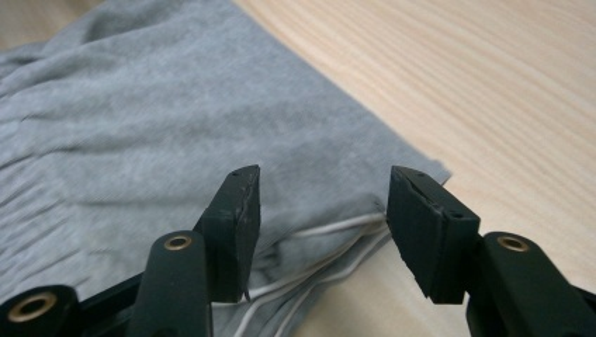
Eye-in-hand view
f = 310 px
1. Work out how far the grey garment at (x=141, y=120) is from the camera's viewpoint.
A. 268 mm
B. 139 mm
B
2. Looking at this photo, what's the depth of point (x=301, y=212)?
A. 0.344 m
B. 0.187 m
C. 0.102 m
C
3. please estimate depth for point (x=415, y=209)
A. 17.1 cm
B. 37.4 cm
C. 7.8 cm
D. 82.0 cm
C
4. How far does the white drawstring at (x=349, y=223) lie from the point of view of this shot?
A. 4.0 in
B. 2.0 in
A
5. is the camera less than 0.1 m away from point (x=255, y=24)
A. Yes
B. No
B
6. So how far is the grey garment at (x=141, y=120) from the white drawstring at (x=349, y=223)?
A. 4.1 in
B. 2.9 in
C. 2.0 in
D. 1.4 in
A
